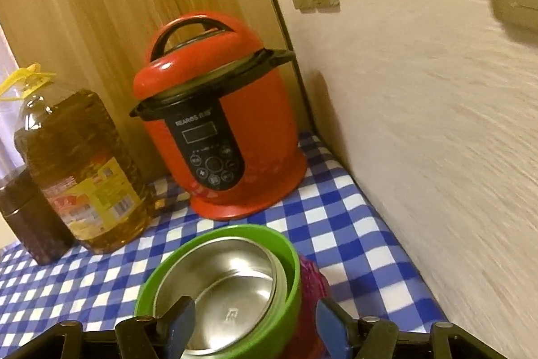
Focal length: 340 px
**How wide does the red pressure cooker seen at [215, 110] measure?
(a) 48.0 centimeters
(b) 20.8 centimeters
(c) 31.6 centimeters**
(b) 20.8 centimeters

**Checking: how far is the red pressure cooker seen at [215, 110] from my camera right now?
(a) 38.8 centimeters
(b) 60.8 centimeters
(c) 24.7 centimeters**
(a) 38.8 centimeters

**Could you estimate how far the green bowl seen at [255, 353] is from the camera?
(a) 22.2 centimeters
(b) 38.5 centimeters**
(a) 22.2 centimeters

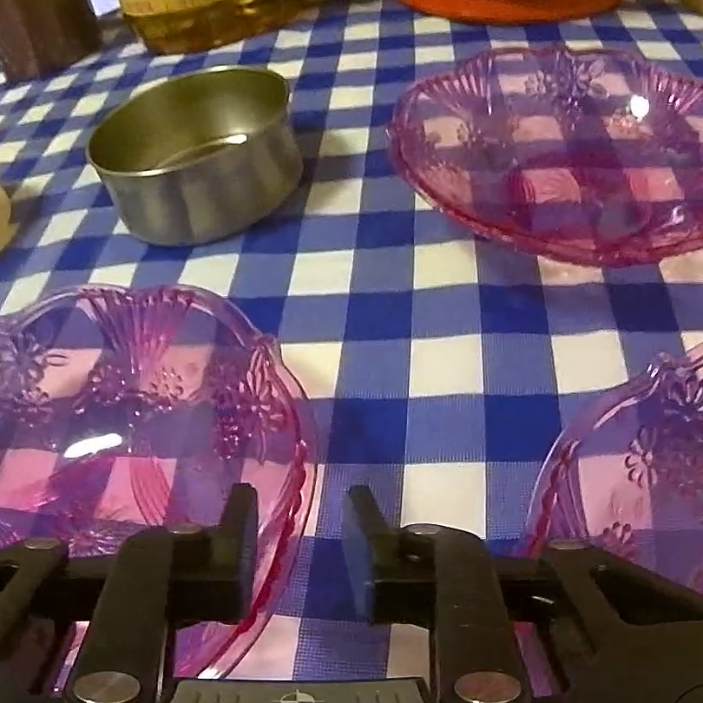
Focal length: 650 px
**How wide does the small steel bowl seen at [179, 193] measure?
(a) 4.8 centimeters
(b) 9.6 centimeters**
(b) 9.6 centimeters

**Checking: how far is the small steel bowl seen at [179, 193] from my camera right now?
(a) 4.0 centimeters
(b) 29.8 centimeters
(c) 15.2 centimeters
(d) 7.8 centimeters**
(b) 29.8 centimeters

